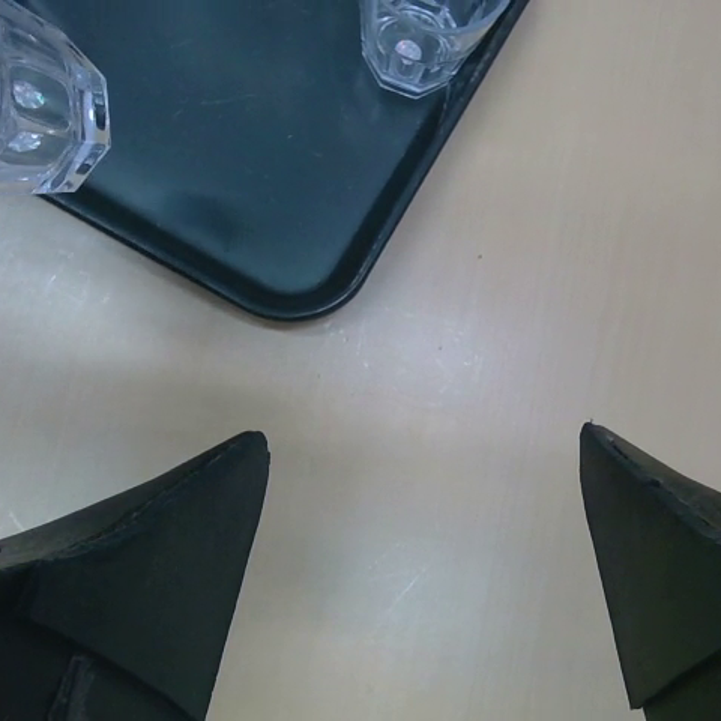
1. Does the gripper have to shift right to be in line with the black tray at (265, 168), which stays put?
No
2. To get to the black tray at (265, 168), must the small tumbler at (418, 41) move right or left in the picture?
Left
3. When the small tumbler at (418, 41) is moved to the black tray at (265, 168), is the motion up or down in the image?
Down
